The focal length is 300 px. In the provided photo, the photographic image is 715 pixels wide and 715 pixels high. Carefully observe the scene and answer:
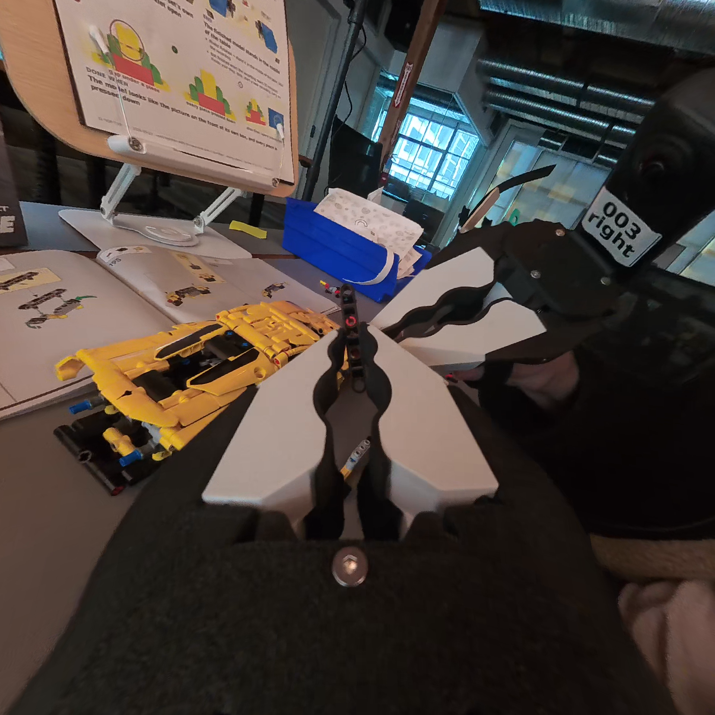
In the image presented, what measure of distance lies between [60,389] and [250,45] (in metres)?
0.493

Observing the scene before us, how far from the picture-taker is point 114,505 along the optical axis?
165 mm

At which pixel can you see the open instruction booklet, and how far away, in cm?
(97, 309), 26.2 cm

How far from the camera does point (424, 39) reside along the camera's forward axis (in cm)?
351.2

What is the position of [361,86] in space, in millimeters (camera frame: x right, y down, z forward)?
(70, -4446, 4930)

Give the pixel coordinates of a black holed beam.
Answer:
[351,333]

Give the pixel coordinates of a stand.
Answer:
(155, 216)

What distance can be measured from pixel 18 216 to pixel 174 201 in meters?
2.584

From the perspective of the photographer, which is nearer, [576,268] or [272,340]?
[576,268]

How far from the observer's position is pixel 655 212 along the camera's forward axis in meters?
0.139

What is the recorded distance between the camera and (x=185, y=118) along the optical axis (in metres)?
0.356

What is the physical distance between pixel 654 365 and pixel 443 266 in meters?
0.928

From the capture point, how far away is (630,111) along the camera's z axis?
12.890 ft

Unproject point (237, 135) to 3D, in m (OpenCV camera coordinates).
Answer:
(-0.166, -0.305, 0.413)

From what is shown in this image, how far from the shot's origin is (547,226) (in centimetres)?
18.8

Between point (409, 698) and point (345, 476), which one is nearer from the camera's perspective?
point (409, 698)

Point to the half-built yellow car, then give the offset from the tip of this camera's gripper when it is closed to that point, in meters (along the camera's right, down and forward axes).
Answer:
(186, 367), offset (-0.120, 0.022, 0.058)

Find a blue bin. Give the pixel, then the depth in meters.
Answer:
[336,247], 0.597 meters

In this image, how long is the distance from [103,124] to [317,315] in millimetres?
279

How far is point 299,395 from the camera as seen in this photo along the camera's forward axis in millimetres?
92

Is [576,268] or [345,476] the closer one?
[576,268]

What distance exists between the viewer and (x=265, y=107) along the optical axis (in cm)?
44.2
